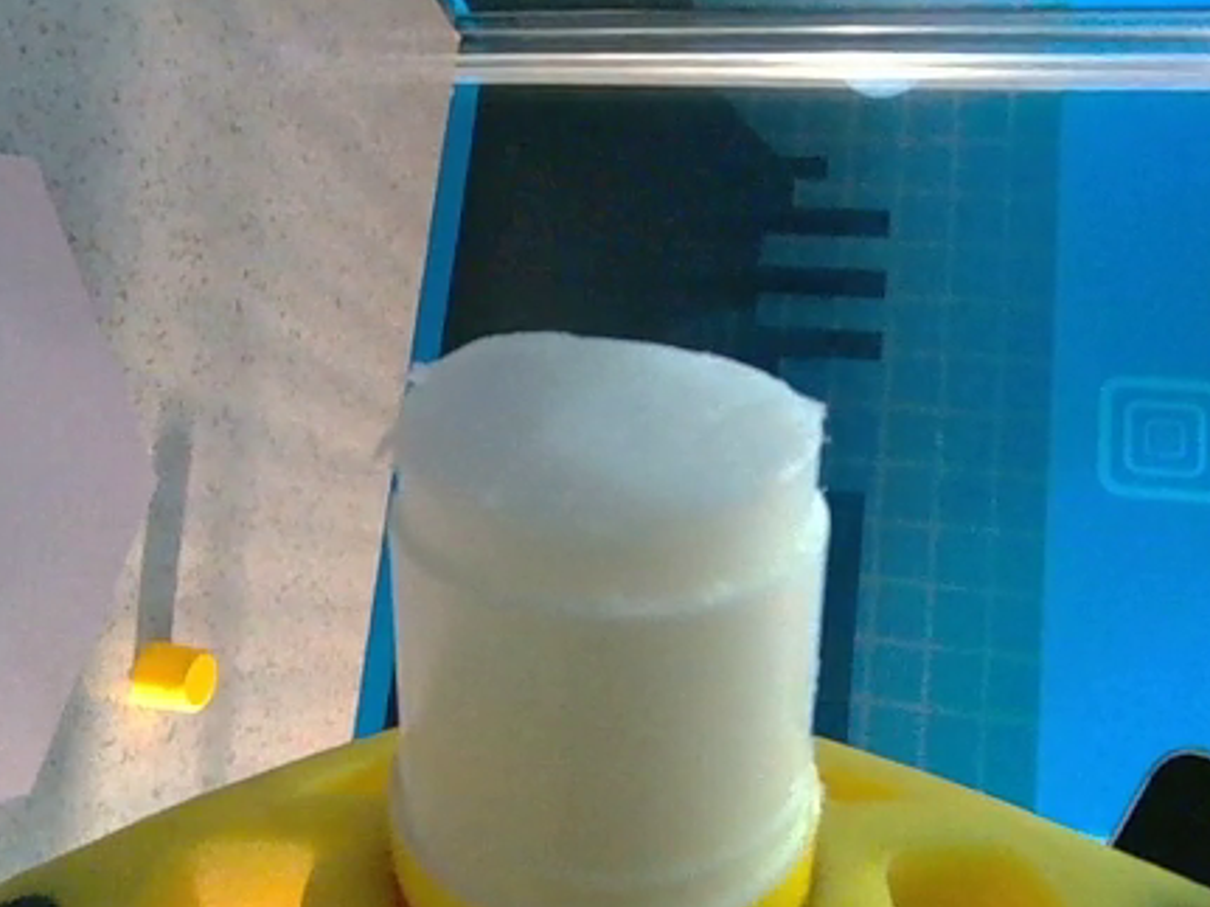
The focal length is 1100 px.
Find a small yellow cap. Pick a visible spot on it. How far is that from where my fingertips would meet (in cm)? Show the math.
Where the fingertips would meet: pixel (598, 790), depth ≈ 9.3 cm
Small yellow cap: pixel (169, 678), depth ≈ 44.7 cm
Forward = object depth - fingertip depth = 44.7 - 9.3 = 35.4 cm
Right of the fingertips ≈ -17.1 cm
Down from the fingertips ≈ 8.4 cm
Distance = sqrt(forward^2 + right^2 + down^2) = sqrt(35.4^2 + (-17.1)^2 + 8.4^2) = 40.2 cm
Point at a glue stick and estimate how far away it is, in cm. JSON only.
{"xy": [605, 509], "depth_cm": 5.0}
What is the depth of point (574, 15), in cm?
78.7
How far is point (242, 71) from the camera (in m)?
0.50
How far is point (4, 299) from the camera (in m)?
0.36
